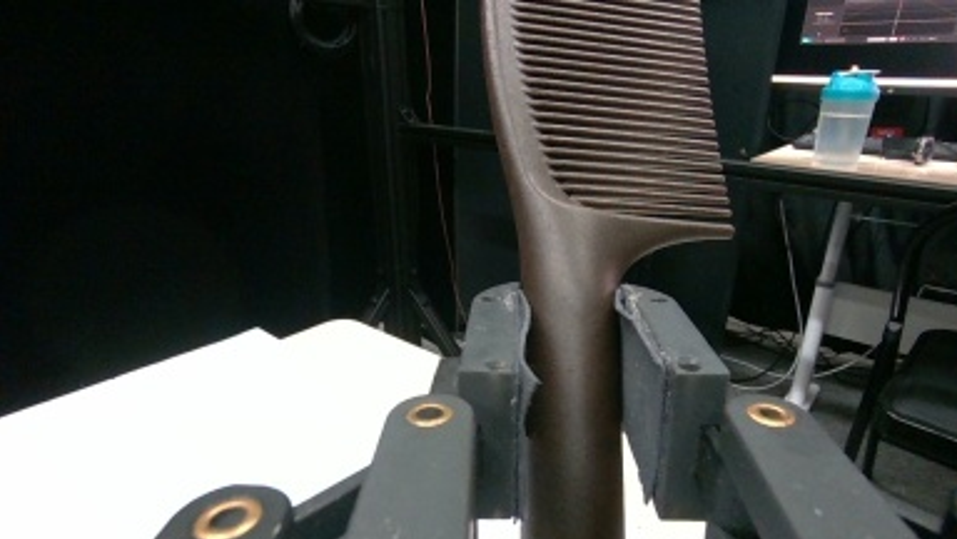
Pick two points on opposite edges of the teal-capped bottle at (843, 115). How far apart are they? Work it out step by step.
Physical size ≈ 8.3 cm
Opposite edges: (821, 108), (868, 124)
Size in the image = √((868 - 821)² + (124 - 108)²) = 50 px
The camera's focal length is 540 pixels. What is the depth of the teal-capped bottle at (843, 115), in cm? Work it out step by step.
Depth = focal length × physical size / size in the image = 540 × 8.3 / 50 = 89.6 cm
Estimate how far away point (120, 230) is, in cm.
104.4
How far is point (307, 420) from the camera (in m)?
0.388
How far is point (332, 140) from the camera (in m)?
1.387
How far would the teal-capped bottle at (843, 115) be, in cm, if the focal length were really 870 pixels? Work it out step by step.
Depth = focal length × physical size / size in the image = 870 × 8.3 / 50 = 144.4 cm
